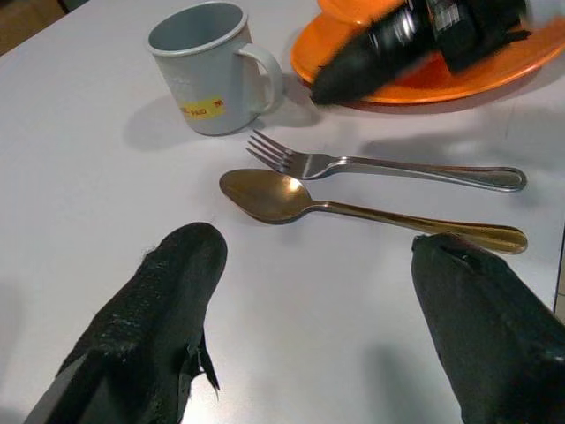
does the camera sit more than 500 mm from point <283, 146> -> no
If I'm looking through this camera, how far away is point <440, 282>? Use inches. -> Depth: 3.3 in.
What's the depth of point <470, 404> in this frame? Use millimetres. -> About 73 mm from the camera.
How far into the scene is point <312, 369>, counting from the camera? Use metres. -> Estimated at 0.181 m.
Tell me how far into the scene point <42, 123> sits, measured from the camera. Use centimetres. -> That's 38.8 cm.
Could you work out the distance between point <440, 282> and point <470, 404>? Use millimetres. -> The distance is about 25 mm.
